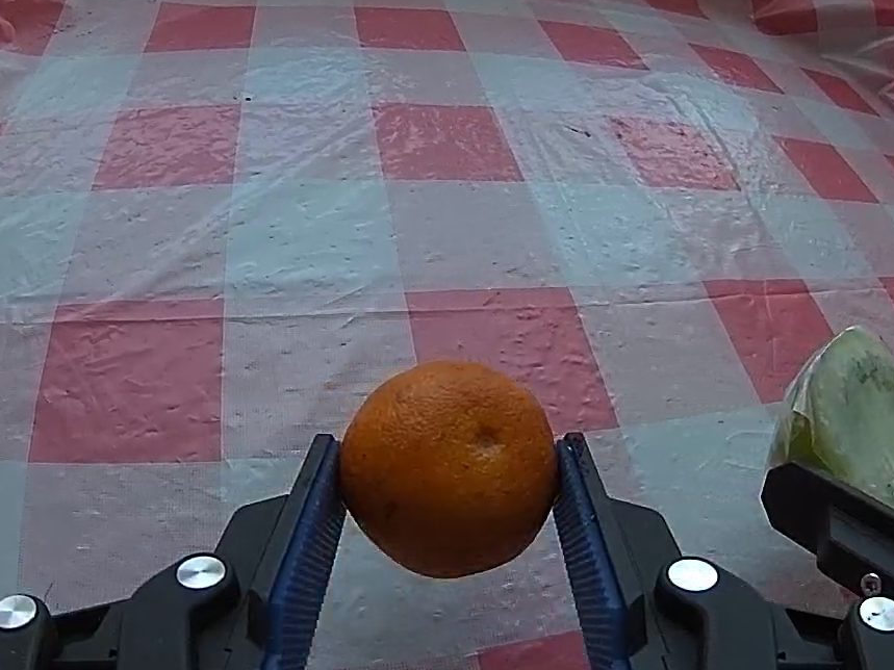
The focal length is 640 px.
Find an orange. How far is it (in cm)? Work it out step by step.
Position in the image: (447, 457)
Endpoints: (339, 469), (556, 469)
Size in pixels = 556 - 339 = 217 px
Actual size: about 3.8 cm
Depth = focal length * actual size / size in pixels = 640 * 3.8 / 217 = 11.2 cm
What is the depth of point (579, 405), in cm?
18.6
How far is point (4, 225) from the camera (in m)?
0.193
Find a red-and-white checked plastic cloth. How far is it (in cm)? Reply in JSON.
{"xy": [65, 123], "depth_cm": 23.5}
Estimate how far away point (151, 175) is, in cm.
22.1
